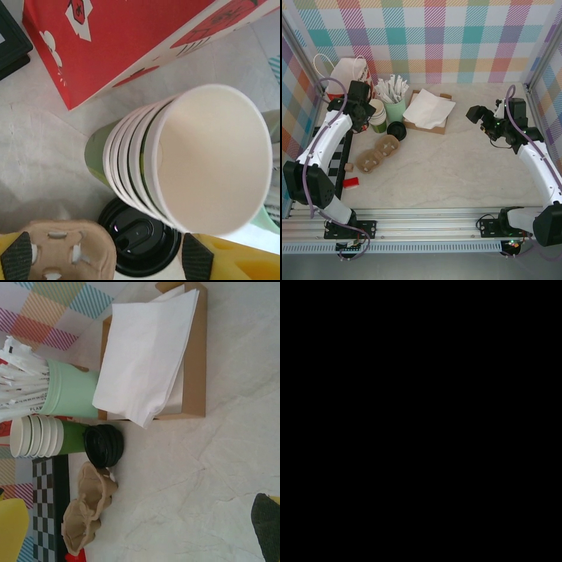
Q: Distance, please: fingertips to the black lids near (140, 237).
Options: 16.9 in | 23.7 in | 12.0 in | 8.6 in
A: 8.6 in
